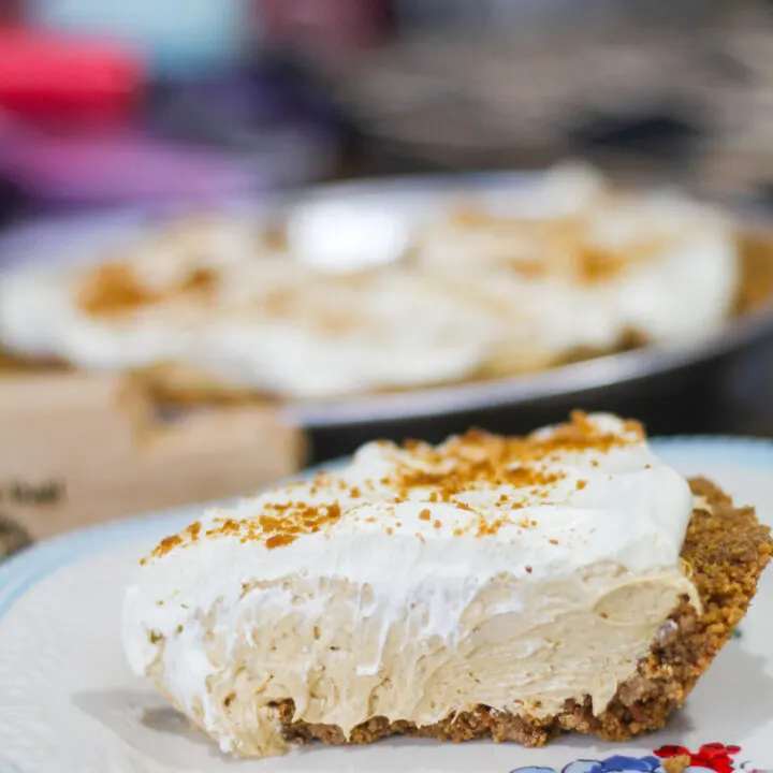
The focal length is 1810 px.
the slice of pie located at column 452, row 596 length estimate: 0.111 meters
